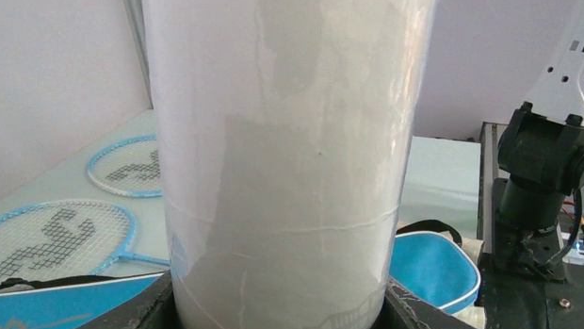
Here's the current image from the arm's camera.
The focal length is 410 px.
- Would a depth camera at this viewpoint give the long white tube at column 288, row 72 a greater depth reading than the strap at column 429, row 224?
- No
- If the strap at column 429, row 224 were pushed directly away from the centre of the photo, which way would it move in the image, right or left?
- Right
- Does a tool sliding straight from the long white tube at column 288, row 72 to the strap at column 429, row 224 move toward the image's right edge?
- Yes
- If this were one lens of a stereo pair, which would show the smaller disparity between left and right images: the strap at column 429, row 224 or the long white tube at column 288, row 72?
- The strap
